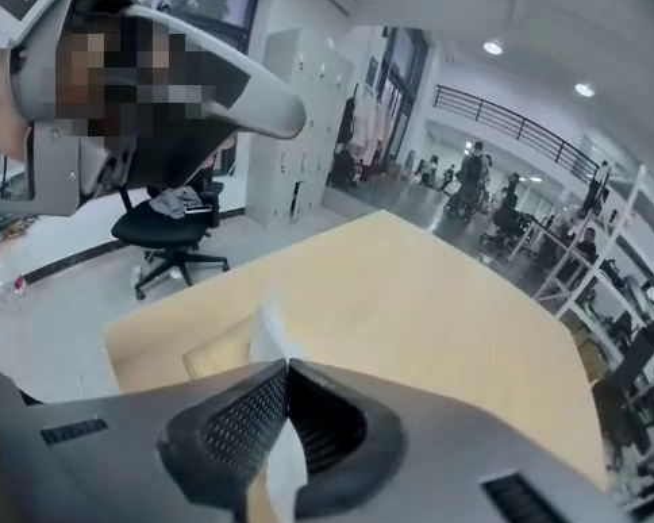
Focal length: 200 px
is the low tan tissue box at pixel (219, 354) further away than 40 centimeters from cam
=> No
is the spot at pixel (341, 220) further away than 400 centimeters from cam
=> No
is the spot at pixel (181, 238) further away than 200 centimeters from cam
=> No
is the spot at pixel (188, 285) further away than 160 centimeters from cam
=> No
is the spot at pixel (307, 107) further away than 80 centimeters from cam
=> Yes
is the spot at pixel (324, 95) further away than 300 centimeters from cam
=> No
